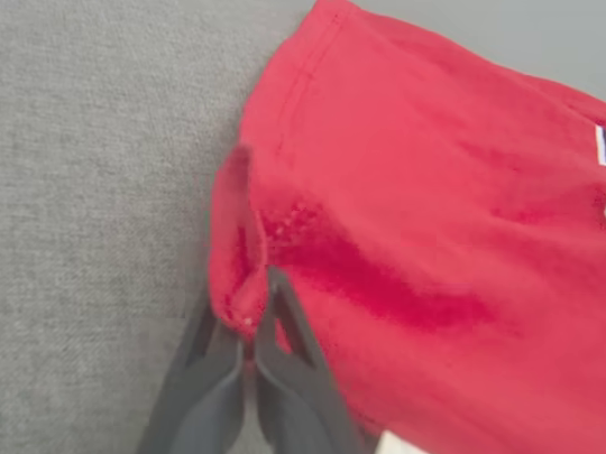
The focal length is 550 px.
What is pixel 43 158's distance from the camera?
0.128 m

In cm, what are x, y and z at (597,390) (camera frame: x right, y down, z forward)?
(7.7, 4.3, 15.2)

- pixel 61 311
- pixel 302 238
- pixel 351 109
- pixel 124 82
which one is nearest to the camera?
pixel 61 311

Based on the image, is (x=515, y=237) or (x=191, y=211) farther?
(x=515, y=237)

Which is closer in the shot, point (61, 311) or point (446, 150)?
point (61, 311)

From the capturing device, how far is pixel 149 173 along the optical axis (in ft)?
0.464

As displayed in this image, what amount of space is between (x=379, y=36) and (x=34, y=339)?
0.195m

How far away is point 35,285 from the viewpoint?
10.7 centimetres

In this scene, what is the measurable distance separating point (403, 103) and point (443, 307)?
0.096 m

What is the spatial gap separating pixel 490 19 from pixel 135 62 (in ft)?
1.928

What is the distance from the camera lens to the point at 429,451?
119 millimetres

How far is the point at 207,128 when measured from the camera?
16.5cm

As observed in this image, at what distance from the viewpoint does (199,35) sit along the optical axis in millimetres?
203

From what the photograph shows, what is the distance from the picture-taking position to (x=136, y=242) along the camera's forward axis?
125mm

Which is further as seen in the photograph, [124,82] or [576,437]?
[124,82]

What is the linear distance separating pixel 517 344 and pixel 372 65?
0.122 meters

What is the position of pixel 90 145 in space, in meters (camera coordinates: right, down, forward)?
(-0.055, -0.021, 0.139)

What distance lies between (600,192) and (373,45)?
103 mm

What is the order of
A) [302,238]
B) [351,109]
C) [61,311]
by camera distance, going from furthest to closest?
1. [351,109]
2. [302,238]
3. [61,311]

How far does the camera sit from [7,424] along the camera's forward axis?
0.294 ft

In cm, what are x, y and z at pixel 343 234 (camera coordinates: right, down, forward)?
(1.0, 0.2, 13.4)

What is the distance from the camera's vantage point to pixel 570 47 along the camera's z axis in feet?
2.381

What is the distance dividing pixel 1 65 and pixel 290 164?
0.084 m
